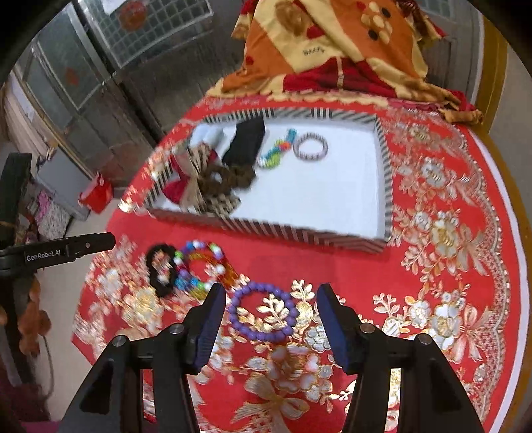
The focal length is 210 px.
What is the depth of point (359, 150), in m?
0.269
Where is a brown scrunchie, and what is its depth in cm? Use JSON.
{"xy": [235, 176], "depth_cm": 26.6}
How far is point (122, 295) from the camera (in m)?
0.248
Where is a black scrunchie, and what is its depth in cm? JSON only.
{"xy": [163, 289], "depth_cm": 23.1}
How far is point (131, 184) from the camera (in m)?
0.355
